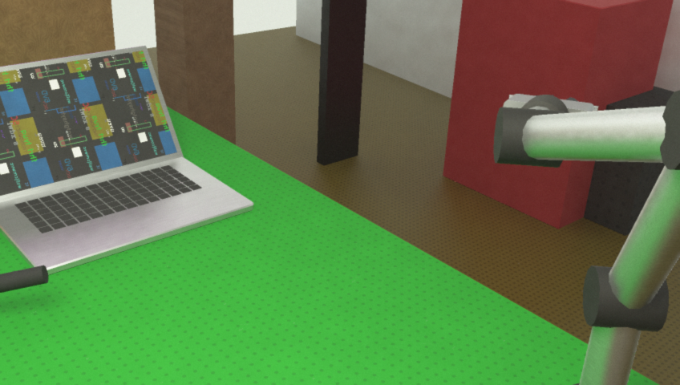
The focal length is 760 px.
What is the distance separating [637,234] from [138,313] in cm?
59.8

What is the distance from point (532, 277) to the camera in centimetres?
285.5

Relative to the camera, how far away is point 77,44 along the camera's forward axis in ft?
5.615

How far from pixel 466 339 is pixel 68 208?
2.073 feet

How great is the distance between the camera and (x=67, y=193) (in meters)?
1.198

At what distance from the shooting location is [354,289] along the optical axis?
1.009 m

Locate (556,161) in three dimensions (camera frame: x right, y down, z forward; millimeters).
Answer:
(213, -30, 745)

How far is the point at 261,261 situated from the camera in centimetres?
106.2

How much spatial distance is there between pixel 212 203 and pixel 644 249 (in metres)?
0.725

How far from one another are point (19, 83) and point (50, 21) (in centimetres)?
49.4

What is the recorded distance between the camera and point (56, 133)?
4.047ft

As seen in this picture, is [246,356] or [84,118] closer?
[246,356]

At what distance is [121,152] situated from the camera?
1.289 meters

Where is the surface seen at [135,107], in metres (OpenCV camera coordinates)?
(-0.356, -0.148, 1.320)

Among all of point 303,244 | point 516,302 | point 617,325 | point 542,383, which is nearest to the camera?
point 617,325

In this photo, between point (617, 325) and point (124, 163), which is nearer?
point (617, 325)

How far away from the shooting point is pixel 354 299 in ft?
3.239
